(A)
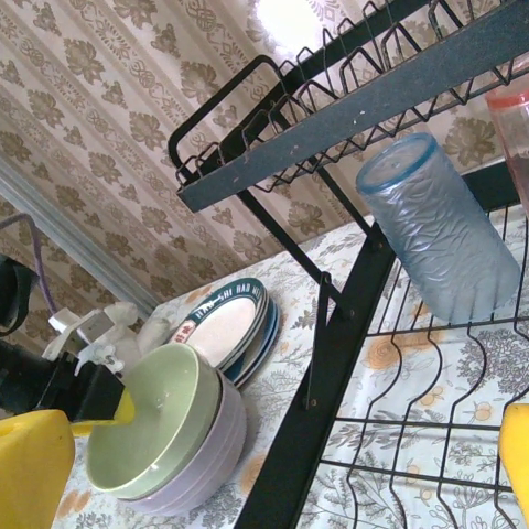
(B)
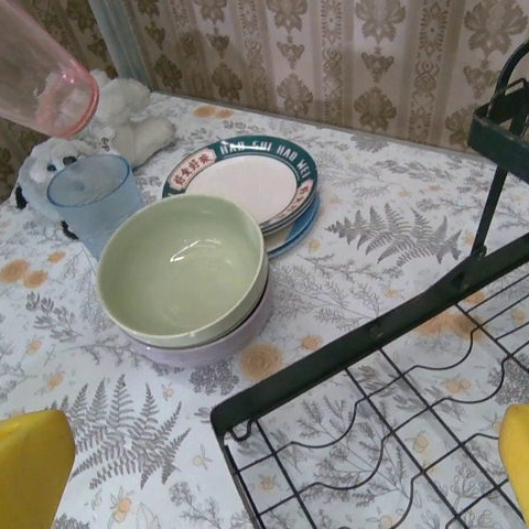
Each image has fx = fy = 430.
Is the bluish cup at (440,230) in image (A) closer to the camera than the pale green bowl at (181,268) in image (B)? yes
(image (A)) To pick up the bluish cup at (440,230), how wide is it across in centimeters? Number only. 7.3
